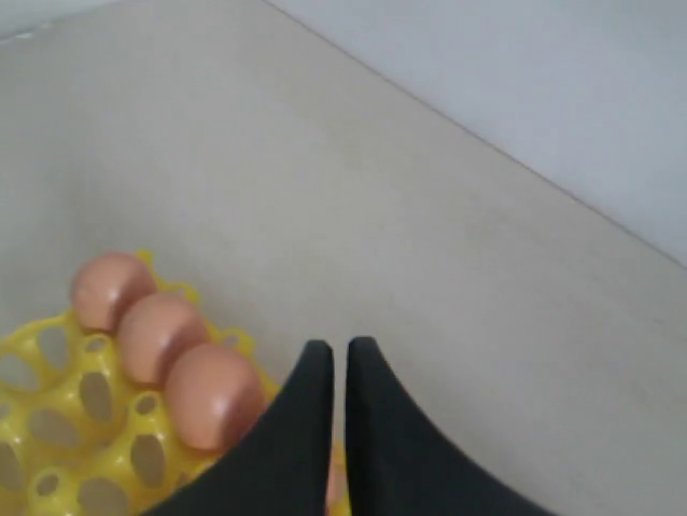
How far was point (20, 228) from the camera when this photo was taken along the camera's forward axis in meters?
0.41

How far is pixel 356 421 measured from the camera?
0.09m

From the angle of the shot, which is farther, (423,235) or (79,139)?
(79,139)

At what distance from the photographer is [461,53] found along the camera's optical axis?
434mm

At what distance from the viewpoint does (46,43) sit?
0.60 m

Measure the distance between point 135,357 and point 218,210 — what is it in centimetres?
18.0

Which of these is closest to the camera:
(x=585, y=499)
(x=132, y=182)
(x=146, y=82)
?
(x=585, y=499)

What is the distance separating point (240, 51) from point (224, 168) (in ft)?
0.65

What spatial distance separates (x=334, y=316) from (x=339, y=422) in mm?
249

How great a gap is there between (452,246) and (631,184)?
0.13 metres

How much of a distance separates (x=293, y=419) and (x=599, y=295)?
0.32m

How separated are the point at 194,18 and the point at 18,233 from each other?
1.166 ft

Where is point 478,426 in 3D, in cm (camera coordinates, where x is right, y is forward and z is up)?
(7.5, 30.1, -9.3)

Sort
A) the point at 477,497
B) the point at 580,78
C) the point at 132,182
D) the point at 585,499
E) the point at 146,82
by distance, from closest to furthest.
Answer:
the point at 477,497, the point at 585,499, the point at 580,78, the point at 132,182, the point at 146,82

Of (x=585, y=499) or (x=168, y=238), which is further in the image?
(x=168, y=238)

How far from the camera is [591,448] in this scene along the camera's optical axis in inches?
11.48

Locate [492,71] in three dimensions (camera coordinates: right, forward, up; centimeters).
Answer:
(11.8, 41.8, 14.8)

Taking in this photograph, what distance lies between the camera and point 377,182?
1.422 feet

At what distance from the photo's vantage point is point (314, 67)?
0.55m

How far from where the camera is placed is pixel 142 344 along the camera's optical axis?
0.846 feet

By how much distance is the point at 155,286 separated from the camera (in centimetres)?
30.2

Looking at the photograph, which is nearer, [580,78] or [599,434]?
[599,434]

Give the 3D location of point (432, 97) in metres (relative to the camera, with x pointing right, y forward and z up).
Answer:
(0.083, 0.490, 0.150)
